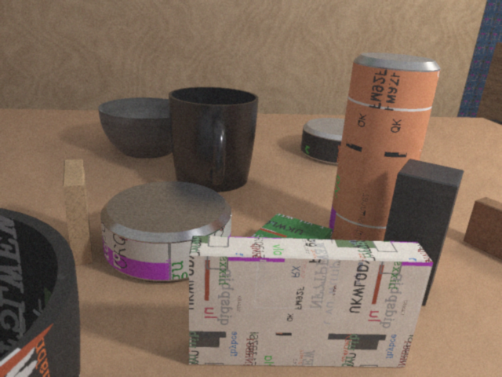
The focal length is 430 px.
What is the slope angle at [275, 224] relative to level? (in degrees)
0 degrees
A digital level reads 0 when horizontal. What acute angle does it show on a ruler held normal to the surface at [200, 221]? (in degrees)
90 degrees
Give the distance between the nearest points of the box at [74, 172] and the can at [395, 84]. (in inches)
6.6 inches
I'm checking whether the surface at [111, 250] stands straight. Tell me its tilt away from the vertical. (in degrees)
0 degrees
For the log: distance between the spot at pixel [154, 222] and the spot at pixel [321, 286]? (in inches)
4.6 inches
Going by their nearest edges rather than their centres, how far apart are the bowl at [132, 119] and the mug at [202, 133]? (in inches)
0.7 inches
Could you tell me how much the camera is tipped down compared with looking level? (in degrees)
24 degrees
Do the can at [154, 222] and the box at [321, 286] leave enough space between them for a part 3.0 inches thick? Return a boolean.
False
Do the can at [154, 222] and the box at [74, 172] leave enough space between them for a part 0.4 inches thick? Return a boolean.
False
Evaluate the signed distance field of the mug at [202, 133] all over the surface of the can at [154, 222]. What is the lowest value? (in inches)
1.1 inches
